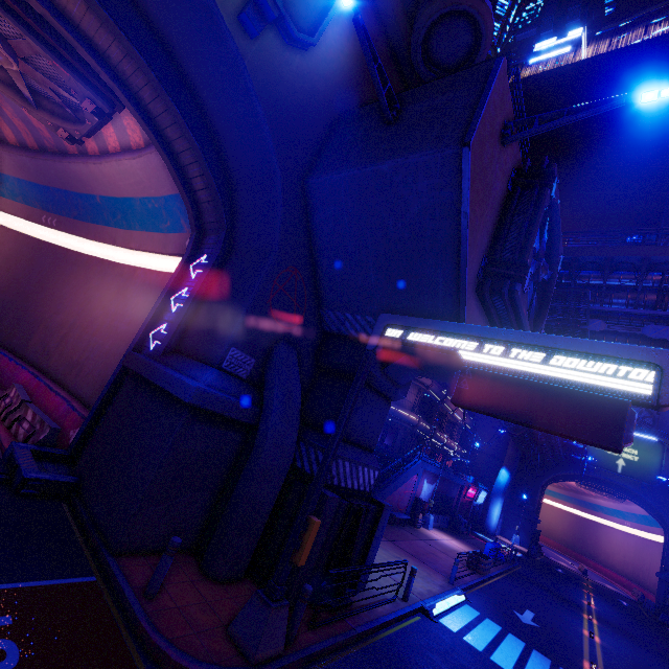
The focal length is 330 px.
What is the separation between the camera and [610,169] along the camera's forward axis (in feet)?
208

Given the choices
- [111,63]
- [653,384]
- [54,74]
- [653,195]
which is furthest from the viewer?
[653,195]

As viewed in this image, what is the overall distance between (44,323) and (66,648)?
17477 mm

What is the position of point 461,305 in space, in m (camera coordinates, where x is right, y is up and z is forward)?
(3.09, 0.70, 8.15)

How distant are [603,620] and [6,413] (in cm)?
3558

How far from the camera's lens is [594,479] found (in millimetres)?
44812

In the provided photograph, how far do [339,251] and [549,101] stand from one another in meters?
73.8

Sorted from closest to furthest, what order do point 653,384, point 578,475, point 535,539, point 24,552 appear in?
point 653,384 → point 24,552 → point 535,539 → point 578,475

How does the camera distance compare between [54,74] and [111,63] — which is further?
[54,74]

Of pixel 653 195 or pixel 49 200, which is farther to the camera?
pixel 653 195

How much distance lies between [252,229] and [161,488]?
766cm

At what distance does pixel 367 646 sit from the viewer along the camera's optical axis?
27.2 ft

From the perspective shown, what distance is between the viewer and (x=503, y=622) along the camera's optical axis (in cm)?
1398

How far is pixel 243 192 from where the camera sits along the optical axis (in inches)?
426

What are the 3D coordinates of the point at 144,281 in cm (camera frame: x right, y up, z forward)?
(-871, 242, 1536)

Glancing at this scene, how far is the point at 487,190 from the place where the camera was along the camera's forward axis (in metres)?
8.04

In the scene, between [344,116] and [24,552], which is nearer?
[24,552]

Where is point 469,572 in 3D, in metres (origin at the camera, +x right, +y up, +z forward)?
(7.66, -13.45, 18.92)

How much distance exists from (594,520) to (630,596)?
2069cm

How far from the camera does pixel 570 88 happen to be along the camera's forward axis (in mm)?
58250

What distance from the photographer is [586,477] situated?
45.3 meters

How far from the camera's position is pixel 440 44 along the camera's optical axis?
37.1 feet

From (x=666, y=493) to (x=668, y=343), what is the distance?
3554 cm
